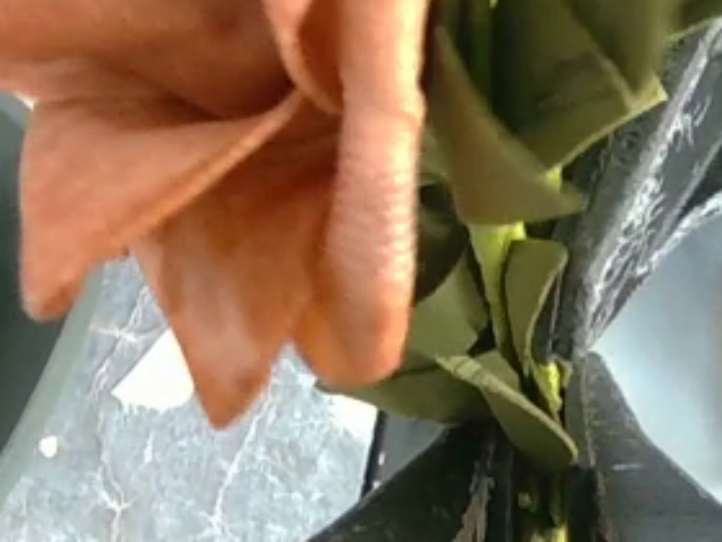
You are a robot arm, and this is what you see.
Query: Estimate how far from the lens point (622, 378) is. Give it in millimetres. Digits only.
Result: 683
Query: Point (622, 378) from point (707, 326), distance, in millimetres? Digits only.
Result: 149
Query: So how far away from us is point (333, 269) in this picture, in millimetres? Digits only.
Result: 80
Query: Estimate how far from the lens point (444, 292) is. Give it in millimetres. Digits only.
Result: 101
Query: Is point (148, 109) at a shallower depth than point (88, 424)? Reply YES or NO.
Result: YES.
